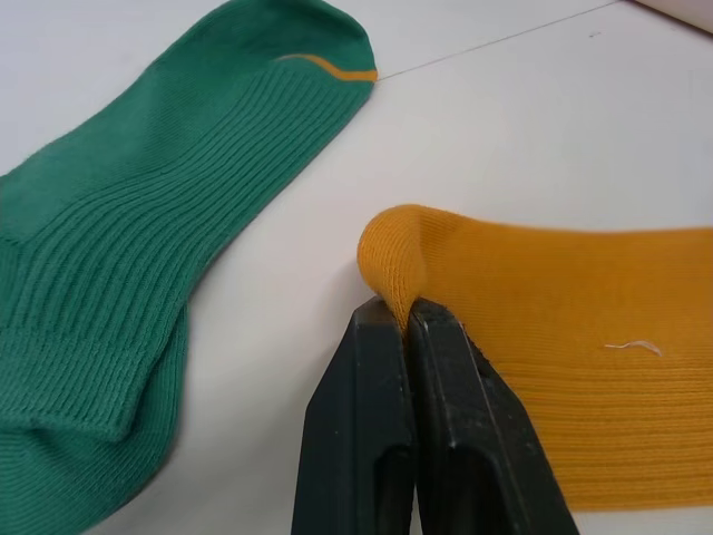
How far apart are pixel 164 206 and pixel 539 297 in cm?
10.3

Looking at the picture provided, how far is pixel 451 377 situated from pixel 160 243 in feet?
0.265

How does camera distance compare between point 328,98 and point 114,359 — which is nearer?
point 114,359

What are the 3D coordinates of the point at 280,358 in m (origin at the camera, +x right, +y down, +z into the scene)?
(-0.019, 0.023, 0.109)

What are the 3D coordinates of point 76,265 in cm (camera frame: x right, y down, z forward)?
(-6.4, 0.0, 9.9)

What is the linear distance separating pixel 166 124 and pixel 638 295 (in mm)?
151

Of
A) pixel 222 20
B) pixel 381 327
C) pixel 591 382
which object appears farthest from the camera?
pixel 222 20

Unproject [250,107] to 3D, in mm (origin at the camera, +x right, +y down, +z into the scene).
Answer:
(-37, -55, 151)

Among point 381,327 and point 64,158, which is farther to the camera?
point 64,158

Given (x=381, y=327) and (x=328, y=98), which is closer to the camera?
(x=381, y=327)

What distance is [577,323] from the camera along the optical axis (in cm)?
11.3

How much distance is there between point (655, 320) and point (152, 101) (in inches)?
6.49

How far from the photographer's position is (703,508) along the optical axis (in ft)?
0.299

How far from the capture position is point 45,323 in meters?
0.094

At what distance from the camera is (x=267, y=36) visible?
0.537ft

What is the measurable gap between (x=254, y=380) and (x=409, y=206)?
0.189ft

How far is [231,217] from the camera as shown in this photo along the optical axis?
0.403 ft

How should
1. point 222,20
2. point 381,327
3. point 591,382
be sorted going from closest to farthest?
1. point 381,327
2. point 591,382
3. point 222,20

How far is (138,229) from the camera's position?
0.360 ft

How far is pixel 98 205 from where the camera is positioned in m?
0.110

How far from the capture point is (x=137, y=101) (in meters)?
0.144

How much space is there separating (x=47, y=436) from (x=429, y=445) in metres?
0.075

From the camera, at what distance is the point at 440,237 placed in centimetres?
11.5
